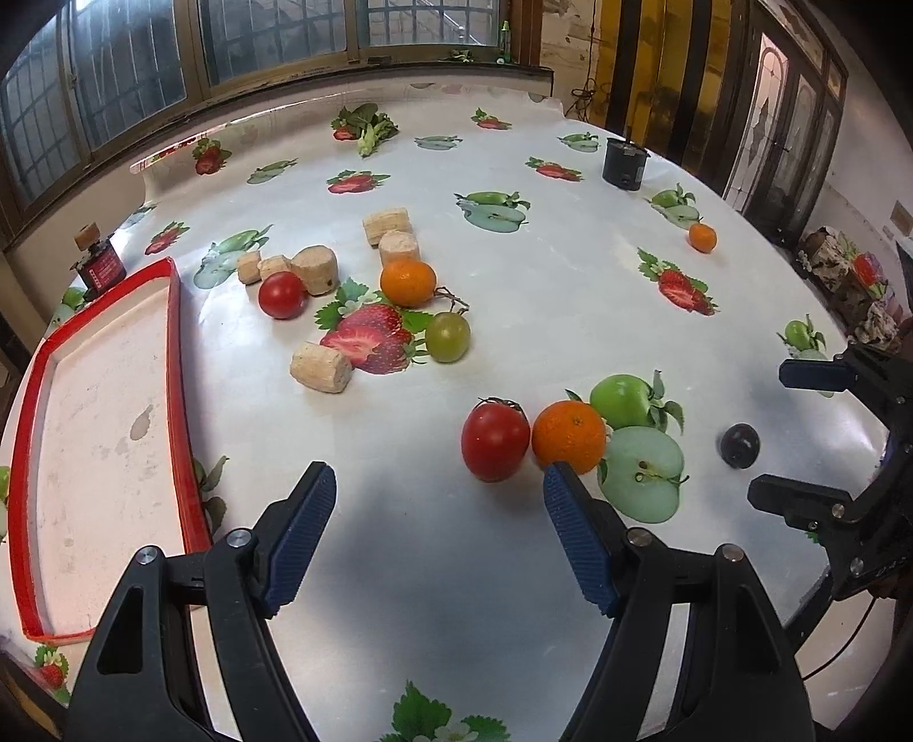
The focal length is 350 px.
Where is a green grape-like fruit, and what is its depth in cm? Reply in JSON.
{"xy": [448, 337], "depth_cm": 19.2}
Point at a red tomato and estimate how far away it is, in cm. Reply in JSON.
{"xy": [495, 439], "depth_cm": 14.5}
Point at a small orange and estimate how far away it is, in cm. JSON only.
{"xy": [702, 237], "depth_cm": 28.7}
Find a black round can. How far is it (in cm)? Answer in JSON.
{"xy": [625, 162], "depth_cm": 35.6}
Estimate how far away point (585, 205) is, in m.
0.339
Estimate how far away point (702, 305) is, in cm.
24.2
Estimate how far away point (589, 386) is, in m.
0.194
